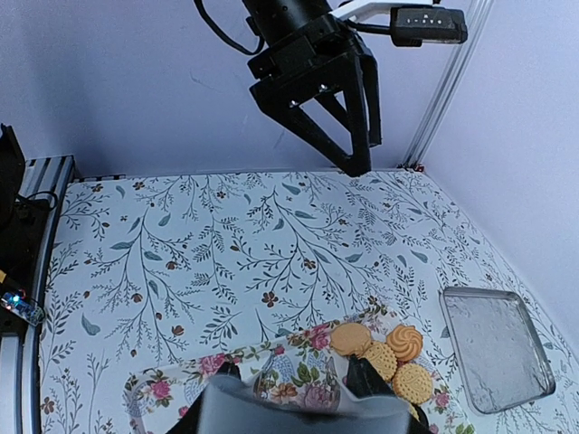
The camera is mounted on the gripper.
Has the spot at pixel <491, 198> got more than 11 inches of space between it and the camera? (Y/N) Y.
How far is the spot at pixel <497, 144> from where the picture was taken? The camera is 20.1 inches from the spot at pixel <497, 144>.
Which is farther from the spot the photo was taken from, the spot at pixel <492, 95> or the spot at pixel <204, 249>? The spot at pixel <492, 95> is the farther one.
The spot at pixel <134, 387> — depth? Approximately 8.2 inches.
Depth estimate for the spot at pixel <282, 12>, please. 6.9 inches, roughly.
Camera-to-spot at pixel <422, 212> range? I'd say 20.9 inches.
